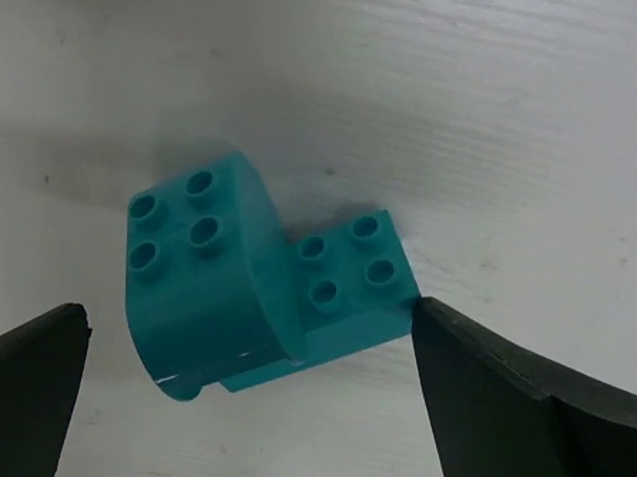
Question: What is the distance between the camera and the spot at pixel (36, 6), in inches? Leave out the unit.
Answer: 5.8

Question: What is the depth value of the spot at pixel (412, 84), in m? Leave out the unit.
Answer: 0.161

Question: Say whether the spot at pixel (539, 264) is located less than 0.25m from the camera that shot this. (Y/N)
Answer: Y

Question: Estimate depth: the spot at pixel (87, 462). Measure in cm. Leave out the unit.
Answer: 22.1

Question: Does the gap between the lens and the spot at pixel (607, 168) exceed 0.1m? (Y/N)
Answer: Y

